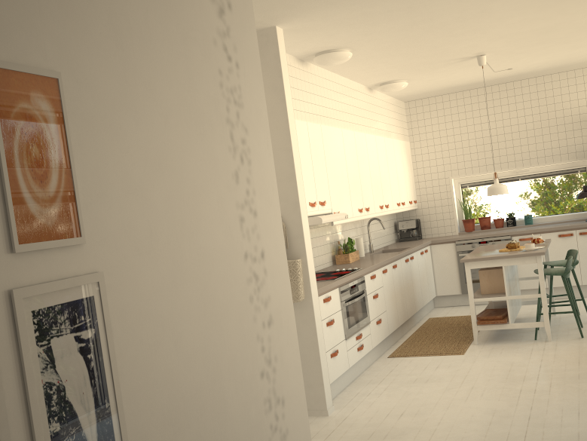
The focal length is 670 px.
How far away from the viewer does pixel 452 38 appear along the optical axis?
6035 millimetres

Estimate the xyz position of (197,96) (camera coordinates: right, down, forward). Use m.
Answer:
(-0.22, -0.28, 1.54)

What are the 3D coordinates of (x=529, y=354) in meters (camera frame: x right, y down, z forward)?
(2.12, 1.20, 5.91)

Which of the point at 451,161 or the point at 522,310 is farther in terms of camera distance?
the point at 451,161

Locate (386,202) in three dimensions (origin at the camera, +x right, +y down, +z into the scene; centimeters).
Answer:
(112, -22, 808)

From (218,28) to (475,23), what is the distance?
4.43 m

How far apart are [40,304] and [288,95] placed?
4.11 metres

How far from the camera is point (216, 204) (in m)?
1.56

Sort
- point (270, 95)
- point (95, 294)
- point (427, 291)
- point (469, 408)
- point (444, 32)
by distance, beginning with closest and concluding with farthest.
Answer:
point (95, 294) → point (469, 408) → point (270, 95) → point (444, 32) → point (427, 291)

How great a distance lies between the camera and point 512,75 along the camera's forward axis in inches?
332

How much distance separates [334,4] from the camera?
457cm

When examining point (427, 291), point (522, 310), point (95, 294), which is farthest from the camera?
point (427, 291)

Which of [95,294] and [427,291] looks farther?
[427,291]

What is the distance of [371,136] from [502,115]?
7.56ft

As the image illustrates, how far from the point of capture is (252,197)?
5.66ft

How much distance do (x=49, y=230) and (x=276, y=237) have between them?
2.76 feet

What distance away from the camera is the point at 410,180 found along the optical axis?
9.33m

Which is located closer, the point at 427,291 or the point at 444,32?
the point at 444,32

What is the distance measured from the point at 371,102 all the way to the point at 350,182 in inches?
60.6

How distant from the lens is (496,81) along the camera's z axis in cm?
875

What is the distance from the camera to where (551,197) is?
29.6 ft

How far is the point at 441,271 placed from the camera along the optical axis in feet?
29.3

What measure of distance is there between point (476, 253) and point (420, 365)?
151cm
